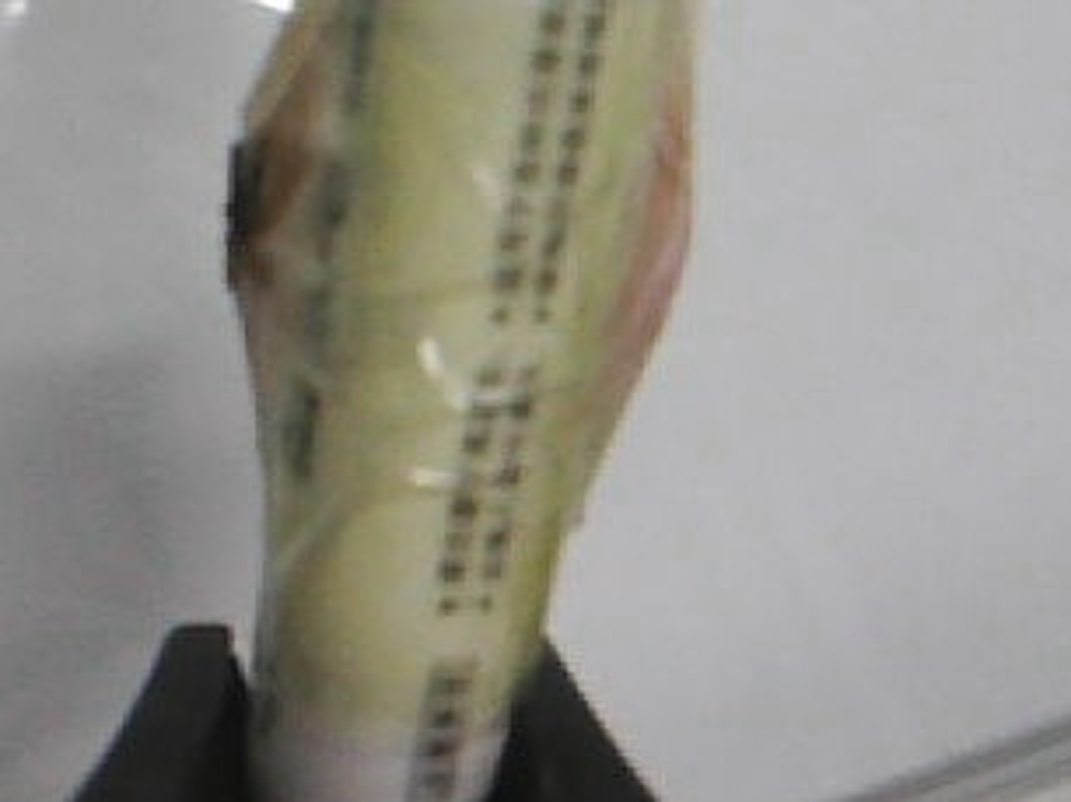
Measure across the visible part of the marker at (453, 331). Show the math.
Real span ~ 2.2 cm
Endpoints: (242, 321), (651, 342)
Apparent span = sqrt((651 - 242)**2 + (342 - 321)**2) = 410 px
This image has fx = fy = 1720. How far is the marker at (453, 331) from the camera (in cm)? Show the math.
Depth = focal length * real span / apparent span = 1720 * 2.2 / 410 = 9.2 cm
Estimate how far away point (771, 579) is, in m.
0.201
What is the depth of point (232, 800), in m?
0.093
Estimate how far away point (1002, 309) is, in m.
0.202
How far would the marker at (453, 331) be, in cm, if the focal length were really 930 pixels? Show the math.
Depth = focal length * real span / apparent span = 930 * 2.2 / 410 = 5.0 cm
